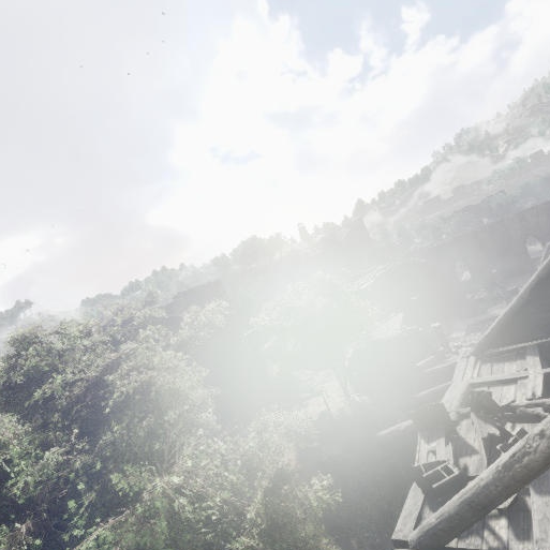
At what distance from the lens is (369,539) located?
414 inches

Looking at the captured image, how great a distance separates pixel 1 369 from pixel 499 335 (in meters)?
15.5

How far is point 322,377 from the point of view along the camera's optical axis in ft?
99.5

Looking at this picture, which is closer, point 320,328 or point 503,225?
point 320,328

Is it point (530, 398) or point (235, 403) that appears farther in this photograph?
point (235, 403)

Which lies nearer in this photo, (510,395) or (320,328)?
(510,395)

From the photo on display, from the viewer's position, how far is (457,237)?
1662 inches

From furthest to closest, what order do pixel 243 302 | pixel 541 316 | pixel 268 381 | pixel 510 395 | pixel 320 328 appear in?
pixel 243 302
pixel 268 381
pixel 320 328
pixel 541 316
pixel 510 395

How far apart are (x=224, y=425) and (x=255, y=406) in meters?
3.84

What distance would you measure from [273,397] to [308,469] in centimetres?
1266

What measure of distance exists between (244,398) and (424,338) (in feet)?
39.2

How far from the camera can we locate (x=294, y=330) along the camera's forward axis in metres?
19.3

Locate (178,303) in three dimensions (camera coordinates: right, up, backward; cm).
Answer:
(-578, -173, -2152)

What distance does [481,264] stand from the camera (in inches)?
1630

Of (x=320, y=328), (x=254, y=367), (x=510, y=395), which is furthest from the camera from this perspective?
(x=254, y=367)

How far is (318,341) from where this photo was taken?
19131mm

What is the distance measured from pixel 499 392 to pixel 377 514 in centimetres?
546

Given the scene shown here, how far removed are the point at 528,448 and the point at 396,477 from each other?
26.0 feet

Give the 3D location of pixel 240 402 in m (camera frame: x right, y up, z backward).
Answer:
(-2.09, -8.11, -22.62)

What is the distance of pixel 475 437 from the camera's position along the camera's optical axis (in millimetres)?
8668

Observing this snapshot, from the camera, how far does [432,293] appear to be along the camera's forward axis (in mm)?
36304

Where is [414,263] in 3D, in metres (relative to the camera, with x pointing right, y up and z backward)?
(15.42, 1.30, -36.66)

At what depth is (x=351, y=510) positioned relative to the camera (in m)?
11.7
